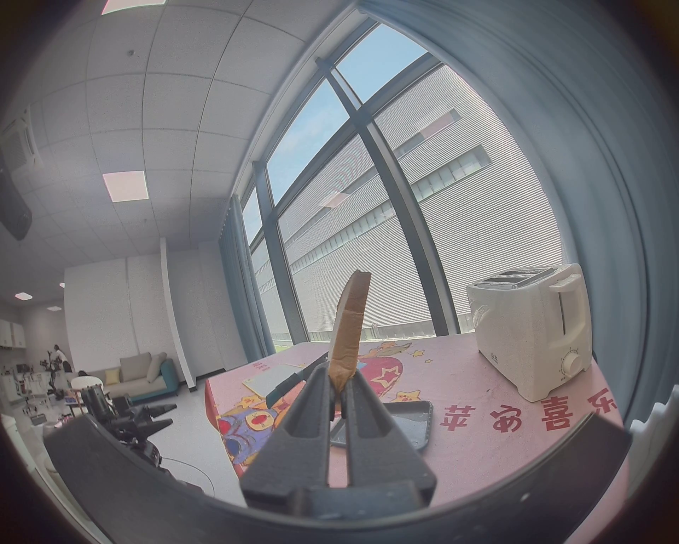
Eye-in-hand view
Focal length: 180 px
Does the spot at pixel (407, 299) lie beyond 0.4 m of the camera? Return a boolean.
True
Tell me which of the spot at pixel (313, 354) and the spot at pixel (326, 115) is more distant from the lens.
The spot at pixel (326, 115).
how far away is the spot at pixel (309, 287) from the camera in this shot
1.6 m.
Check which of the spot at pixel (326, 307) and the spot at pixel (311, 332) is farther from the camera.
The spot at pixel (311, 332).
